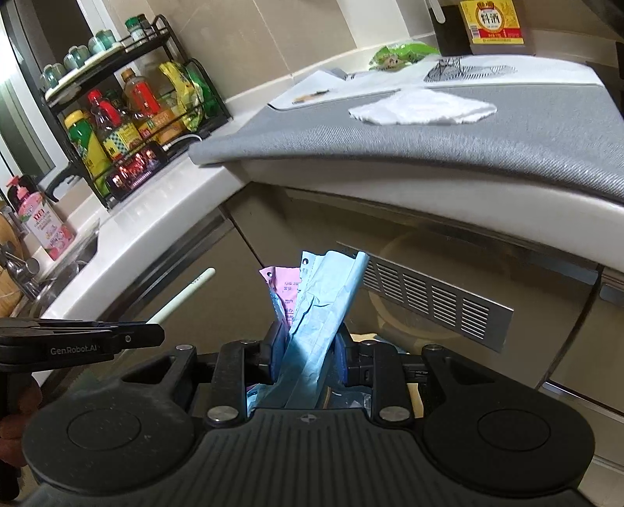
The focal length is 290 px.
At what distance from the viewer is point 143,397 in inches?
2.19

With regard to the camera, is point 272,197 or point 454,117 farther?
point 272,197

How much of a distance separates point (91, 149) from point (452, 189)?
74.6 cm

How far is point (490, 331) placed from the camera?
25.2 cm

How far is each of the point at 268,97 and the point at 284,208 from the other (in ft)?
1.082

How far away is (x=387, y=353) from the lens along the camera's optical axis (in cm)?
8.9

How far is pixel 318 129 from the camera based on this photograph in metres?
0.220

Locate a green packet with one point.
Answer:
(401, 53)

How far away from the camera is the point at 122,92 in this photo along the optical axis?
1.826 feet

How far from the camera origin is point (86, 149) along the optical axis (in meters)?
0.507

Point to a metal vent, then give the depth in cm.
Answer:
(429, 296), 30.0 cm

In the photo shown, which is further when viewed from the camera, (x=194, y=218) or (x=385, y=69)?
(x=385, y=69)

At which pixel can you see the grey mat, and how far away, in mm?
(429,140), 150 mm

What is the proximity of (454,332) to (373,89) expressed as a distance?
336mm

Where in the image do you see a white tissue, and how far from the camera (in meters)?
(421, 107), 0.209 meters

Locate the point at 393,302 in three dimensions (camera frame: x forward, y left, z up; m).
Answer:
(0.375, -0.111, -0.056)

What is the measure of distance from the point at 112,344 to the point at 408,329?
370mm

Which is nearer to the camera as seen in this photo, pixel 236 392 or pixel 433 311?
pixel 236 392

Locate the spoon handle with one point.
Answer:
[183,294]

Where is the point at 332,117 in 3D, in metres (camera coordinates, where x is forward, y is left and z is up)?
(0.303, -0.026, 0.163)

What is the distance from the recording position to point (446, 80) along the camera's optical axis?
0.894ft

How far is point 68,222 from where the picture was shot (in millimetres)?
641
